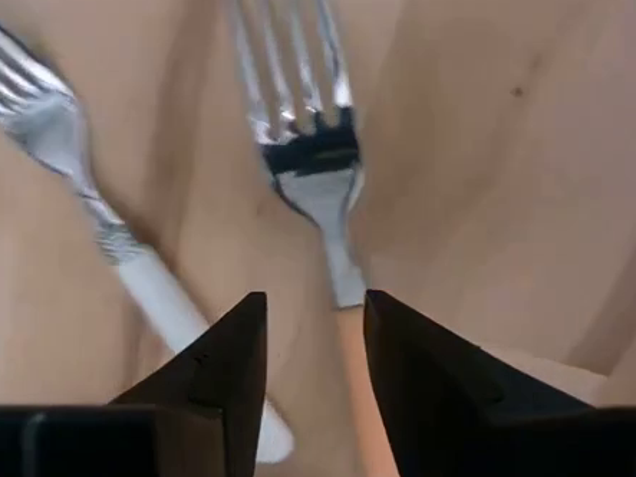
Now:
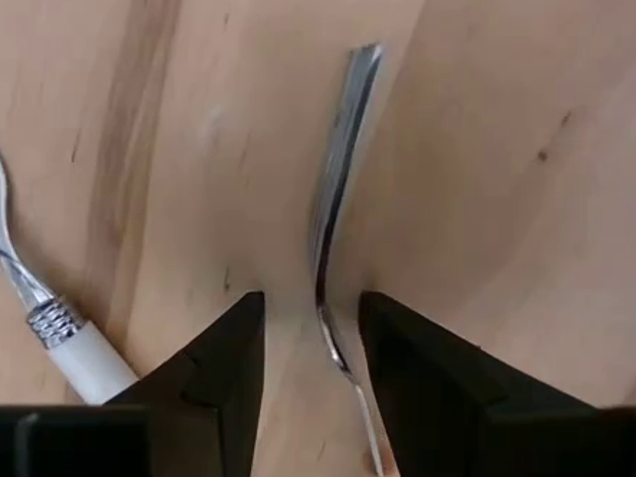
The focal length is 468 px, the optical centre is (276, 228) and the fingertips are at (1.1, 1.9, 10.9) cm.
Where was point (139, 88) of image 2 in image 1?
[193, 42]
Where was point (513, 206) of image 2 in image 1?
[495, 135]
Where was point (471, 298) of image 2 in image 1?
[460, 222]
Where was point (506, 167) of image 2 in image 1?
[488, 103]
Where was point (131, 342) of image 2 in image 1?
[181, 261]
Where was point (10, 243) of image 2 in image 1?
[87, 180]
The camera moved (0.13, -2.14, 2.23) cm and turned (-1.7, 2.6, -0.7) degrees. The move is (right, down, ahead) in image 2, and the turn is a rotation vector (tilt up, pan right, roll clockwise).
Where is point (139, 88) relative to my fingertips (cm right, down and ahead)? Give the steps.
Match in image 1: (193, 42)
Lens distortion: small
Without the rotation = (193, 42) rotated by (1.7, -2.6, 0.7) degrees = (172, 23)
Disparity in y = 23 - 88 = -65 px
Pixels from centre = 23 - 228 = -205 px
Depth = (focal length * move down - pixels from centre * move ahead) / disparity = (468 * (-2.14) - (-205) * 2.23) / (-65) = (-1001.52 - (-457.15)) / (-65) = -544.37 / (-65) = 8.4 cm
Right of the camera = (x - centre x) * depth / focal length = (139 - 276) * 8.4 / 468 = -2.5 cm
Down from the camera = (y - centre y) * depth / focal length = (88 - 228) * 8.4 / 468 = -2.5 cm
From the fingertips = (right, down, depth) - fingertips = (-2.5, -2.5, 8.4) - (1.1, 1.9, 10.9) = (-3.6, -4.4, -2.5) cm
Would the fingertips close on that exact spot? no
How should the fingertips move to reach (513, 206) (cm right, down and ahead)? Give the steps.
Match in image 1: (495, 135)
Lens distortion: small
Without the rotation = (495, 135) rotated by (1.7, -2.6, 0.7) degrees = (472, 125)
Disparity in y = 125 - 206 = -81 px
Pixels from centre = 125 - 228 = -103 px
Depth = (focal length * move down - pixels from centre * move ahead) / disparity = (468 * (-2.14) - (-103) * 2.23) / (-81) = (-1001.52 - (-229.69)) / (-81) = -771.83 / (-81) = 9.5 cm
Right of the camera = (x - centre x) * depth / focal length = (513 - 276) * 9.5 / 468 = 4.8 cm
Down from the camera = (y - centre y) * depth / focal length = (206 - 228) * 9.5 / 468 = -0.4 cm
From the fingertips = (right, down, depth) - fingertips = (4.8, -0.4, 9.5) - (1.1, 1.9, 10.9) = (3.7, -2.3, -1.4) cm
Would the fingertips close on that exact spot? no
